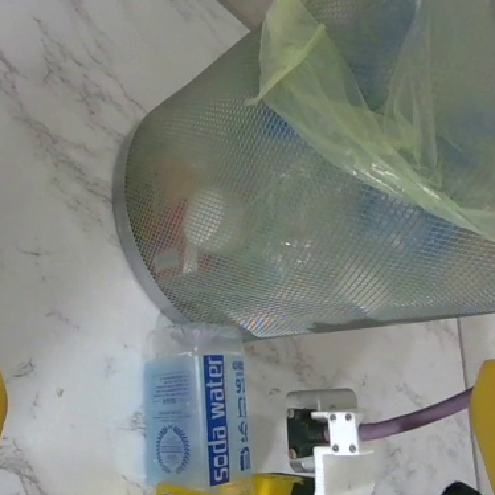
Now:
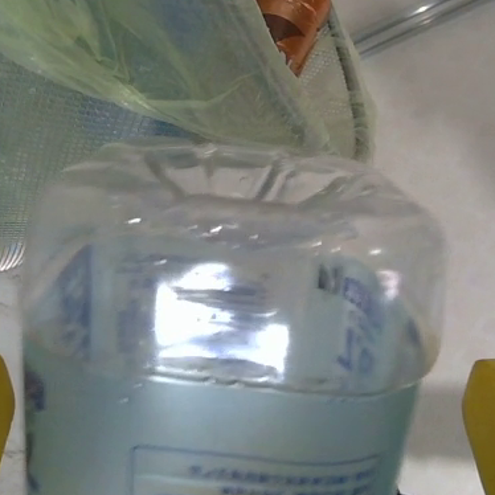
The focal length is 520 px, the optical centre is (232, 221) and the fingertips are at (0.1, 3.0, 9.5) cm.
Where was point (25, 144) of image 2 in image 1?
[317, 233]
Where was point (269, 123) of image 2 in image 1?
out of view
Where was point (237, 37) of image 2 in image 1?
out of view
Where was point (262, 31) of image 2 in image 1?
out of view
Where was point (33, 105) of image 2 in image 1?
[336, 201]
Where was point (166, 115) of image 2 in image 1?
[470, 223]
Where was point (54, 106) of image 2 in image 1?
[357, 204]
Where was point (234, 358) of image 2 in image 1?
out of view
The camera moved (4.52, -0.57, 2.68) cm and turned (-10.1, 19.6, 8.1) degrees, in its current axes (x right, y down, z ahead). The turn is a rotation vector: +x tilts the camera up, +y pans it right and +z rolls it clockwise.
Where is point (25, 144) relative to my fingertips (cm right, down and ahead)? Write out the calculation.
In image 1: (317, 233)
Lens distortion: small
Corrected for the turn = (317, 233) rotated by (10.1, -19.6, -8.1) degrees = (132, 140)
Parallax in x = 132 − 25 = 107 px
Pixels from centre = 132 − 232 = -100 px
Depth = (focal length × move right − pixels from centre × move ahead) ÷ parallax = (520 × 4.52 − (-100) × 2.68) ÷ 107 = (2350.4 − (-268)) ÷ 107 = 2618.4 ÷ 107 = 24.5 cm
Right of the camera = (x − centre x) × depth ÷ focal length = (25 − 232) × 24.5 ÷ 520 = -9.8 cm
Down from the camera = (y − centre y) × depth ÷ focal length = (144 − 221) × 24.5 ÷ 520 = -3.6 cm
From the fingertips = (right, down, depth) − fingertips = (-9.8, -3.6, 24.5) − (0.1, 3.0, 9.5) = (-9.9, -6.6, 15.0) cm
Would closing now pinch that exact spot? no
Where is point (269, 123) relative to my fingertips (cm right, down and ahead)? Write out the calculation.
In image 1: out of view, so can't triangulate
Estimated depth ≈ 19.9 cm
Right of the camera = (x − centre x) × depth ÷ focal length = (269 − 232) × 19.9 ÷ 520 = 1.4 cm
Down from the camera = (y − centre y) × depth ÷ focal length = (123 − 221) × 19.9 ÷ 520 = -3.8 cm
From the fingertips = (right, down, depth) − fingertips = (1.4, -3.8, 19.9) − (0.1, 3.0, 9.5) = (1.3, -6.8, 10.4) cm
Would closing now pinch that exact spot? no
